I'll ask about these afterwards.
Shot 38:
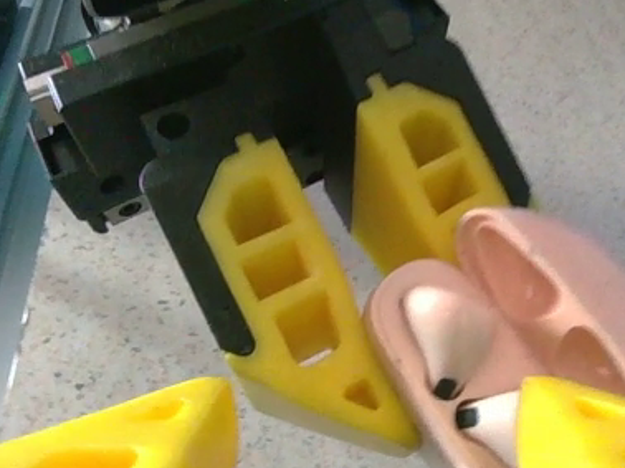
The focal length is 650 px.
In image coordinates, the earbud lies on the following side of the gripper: right.
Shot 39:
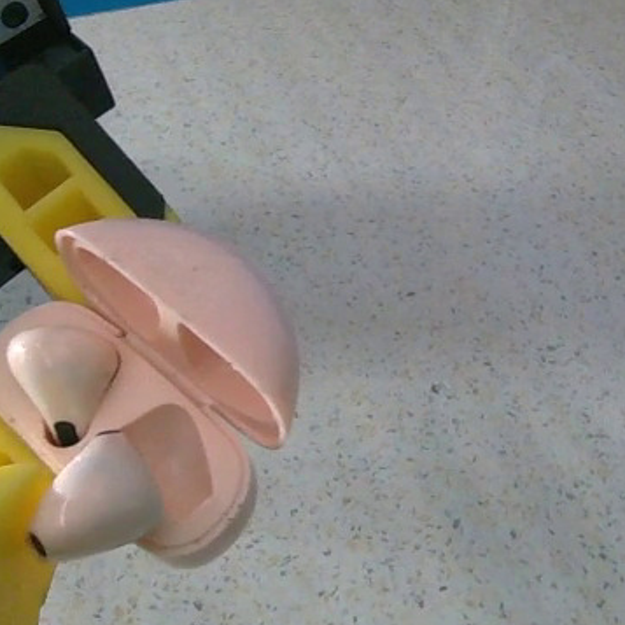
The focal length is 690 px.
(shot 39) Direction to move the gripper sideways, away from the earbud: right.
